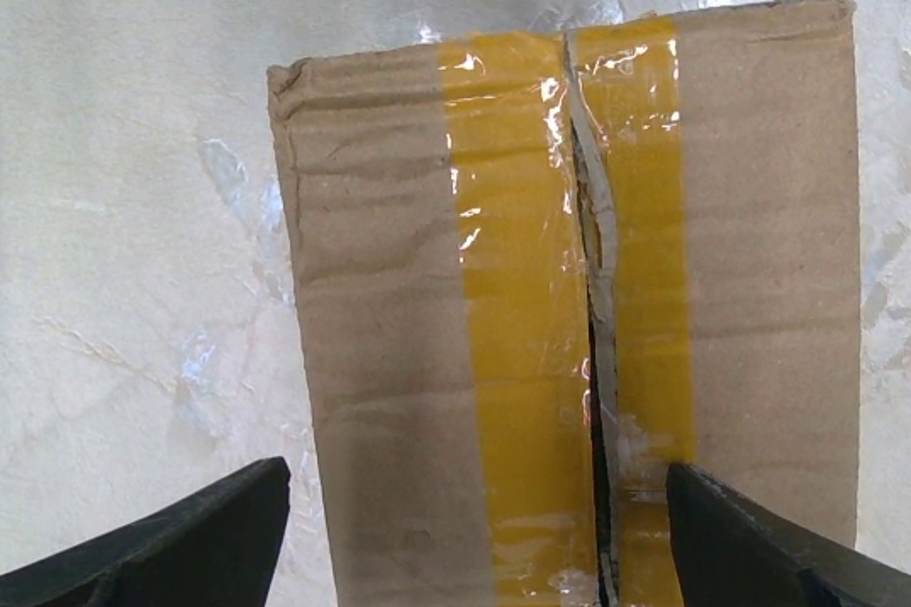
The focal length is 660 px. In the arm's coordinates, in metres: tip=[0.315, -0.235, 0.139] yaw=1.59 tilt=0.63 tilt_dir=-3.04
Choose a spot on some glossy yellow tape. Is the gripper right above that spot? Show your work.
Glossy yellow tape: at (506, 104)
Going straight down, the gripper lands at: (474, 477)
Error right in the image ≈ 0.006 m
Error up in the image ≈ 0.077 m
Image right, in the arm's axes = (cos(yaw), sin(yaw)) = (cos(1.59), sin(1.59)) = (-0.019, 1.000)
Image up, in the arm's axes = (-sin(yaw), cos(yaw)) = (-1.000, -0.019)
Move = error right × image right + error up × image up = 0.006 × (-0.019, 1.000) + 0.077 × (-1.000, -0.019) = (-0.077, 0.005) m
New position = tip + move = (0.315, -0.235) + (-0.077, 0.005) = (0.238, -0.230) m
Distance to move = √((-0.077)² + 0.005²) = 0.077 m
Lined up (within 0.02 m)? 0.077 ≥ 0.02, so no
